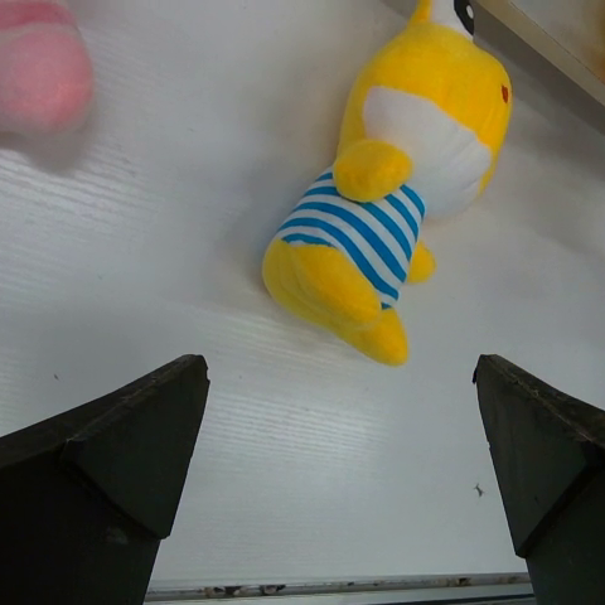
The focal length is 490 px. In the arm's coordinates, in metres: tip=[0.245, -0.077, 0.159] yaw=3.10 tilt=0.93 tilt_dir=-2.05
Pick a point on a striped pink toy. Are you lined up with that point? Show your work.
Striped pink toy: at (17, 63)
Going straight down, the gripper lands at: (222, 320)
Offset right in the picture ~ -0.085 m
Offset up in the picture ~ 0.101 m
Picture right, in the arm's axes = (cos(yaw), sin(yaw)) = (cos(3.10), sin(3.10)) = (-0.999, 0.042)
Picture up, in the arm's axes = (-sin(yaw), cos(yaw)) = (-0.042, -0.999)
Move = offset right * picture right + offset up * picture up = -0.085 * (-0.999, 0.042) + 0.101 * (-0.042, -0.999) = (0.081, -0.104) m
New position = tip + move = (0.245, -0.077) + (0.081, -0.104) = (0.326, -0.181) m
Distance to move = sqrt(0.081**2 + (-0.104)**2) = 0.132 m
Lined up (within 0.02 m)? 0.132 >= 0.02, so no
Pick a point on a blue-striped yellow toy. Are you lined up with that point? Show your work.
Blue-striped yellow toy: at (376, 202)
Going straight down, the gripper lands at: (222, 320)
Offset right in the picture ~ 0.059 m
Offset up in the picture ~ 0.062 m
Picture right, in the arm's axes = (cos(yaw), sin(yaw)) = (cos(3.10), sin(3.10)) = (-0.999, 0.042)
Picture up, in the arm's axes = (-sin(yaw), cos(yaw)) = (-0.042, -0.999)
Move = offset right * picture right + offset up * picture up = 0.059 * (-0.999, 0.042) + 0.062 * (-0.042, -0.999) = (-0.062, -0.059) m
New position = tip + move = (0.245, -0.077) + (-0.062, -0.059) = (0.183, -0.136) m
Distance to move = sqrt((-0.062)**2 + (-0.059)**2) = 0.086 m
Lined up (within 0.02 m)? 0.086 >= 0.02, so no
